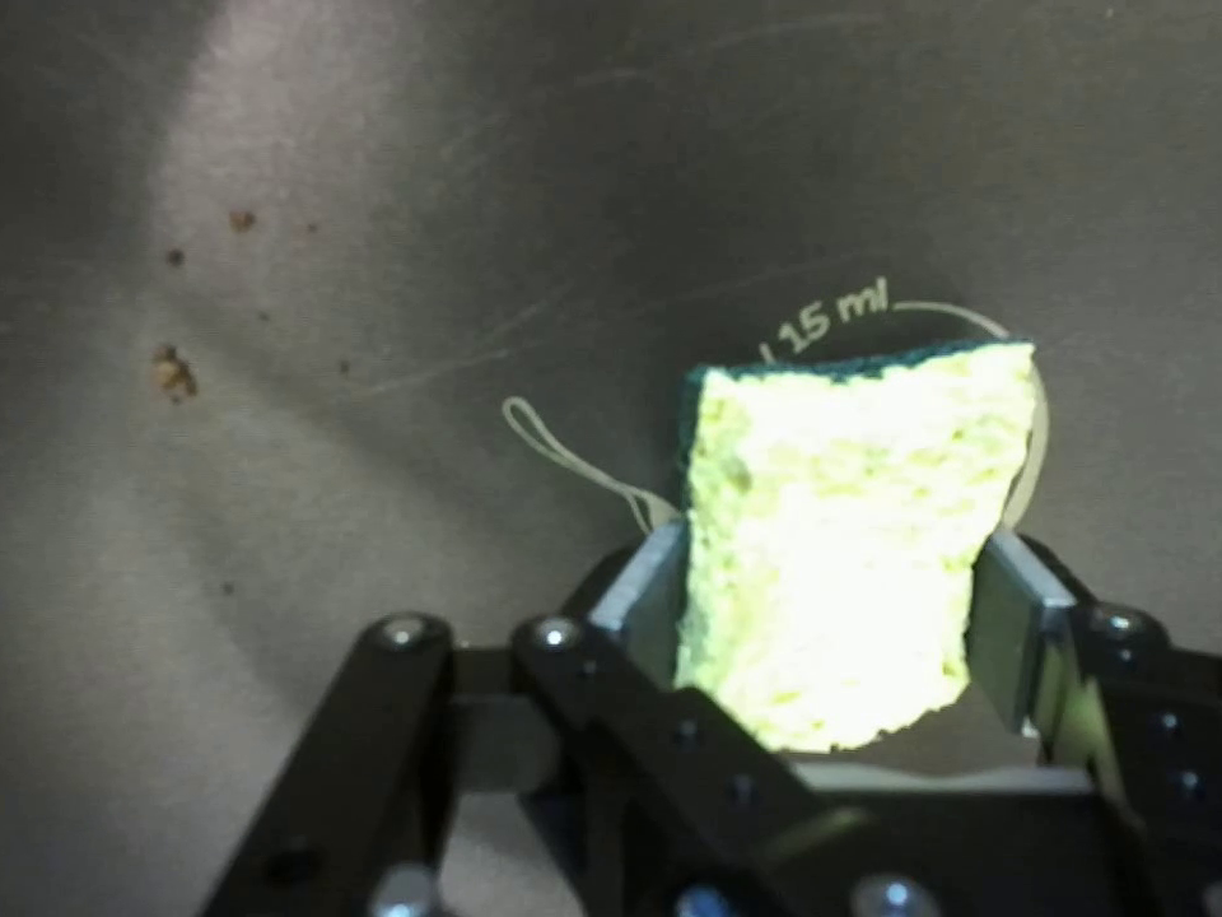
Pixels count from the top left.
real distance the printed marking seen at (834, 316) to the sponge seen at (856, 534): 35 millimetres
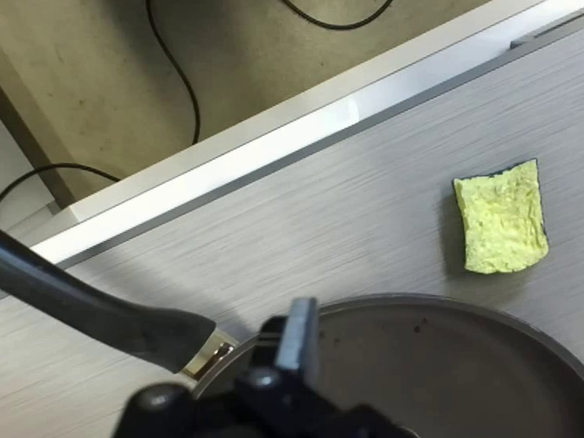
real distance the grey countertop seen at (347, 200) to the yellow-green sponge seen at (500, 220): 98 millimetres
